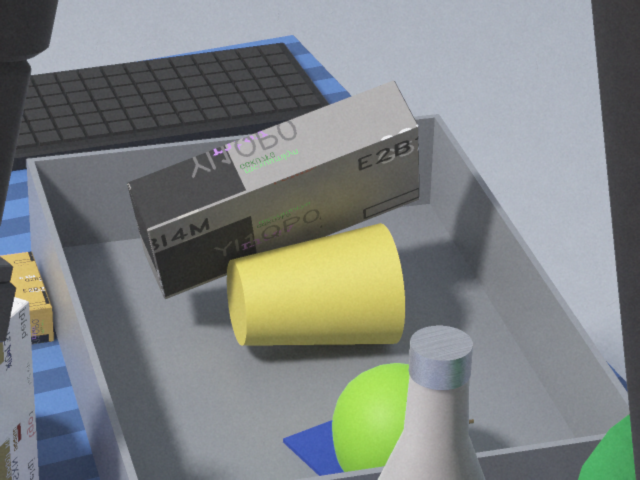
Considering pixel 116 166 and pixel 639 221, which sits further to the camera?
pixel 116 166

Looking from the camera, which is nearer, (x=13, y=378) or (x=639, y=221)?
(x=639, y=221)

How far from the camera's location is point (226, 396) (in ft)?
4.563

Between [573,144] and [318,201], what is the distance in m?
1.722

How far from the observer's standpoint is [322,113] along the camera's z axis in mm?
1382

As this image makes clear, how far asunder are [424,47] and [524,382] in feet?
6.456

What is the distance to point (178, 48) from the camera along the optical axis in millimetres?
3319

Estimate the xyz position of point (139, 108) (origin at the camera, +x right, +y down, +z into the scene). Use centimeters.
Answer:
(-14.1, -10.3, 169.7)

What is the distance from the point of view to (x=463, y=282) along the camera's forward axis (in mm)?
1514

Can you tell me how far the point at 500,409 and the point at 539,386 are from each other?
38 millimetres

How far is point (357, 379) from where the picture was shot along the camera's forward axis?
1285 mm

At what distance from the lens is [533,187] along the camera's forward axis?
297.4 centimetres

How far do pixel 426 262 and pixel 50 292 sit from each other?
0.881ft

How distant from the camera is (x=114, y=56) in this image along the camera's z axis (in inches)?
129.55

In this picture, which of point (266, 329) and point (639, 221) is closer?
point (639, 221)

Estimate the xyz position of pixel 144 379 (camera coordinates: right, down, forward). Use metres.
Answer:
(-0.113, 0.090, 1.405)

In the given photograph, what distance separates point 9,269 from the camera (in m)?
0.680
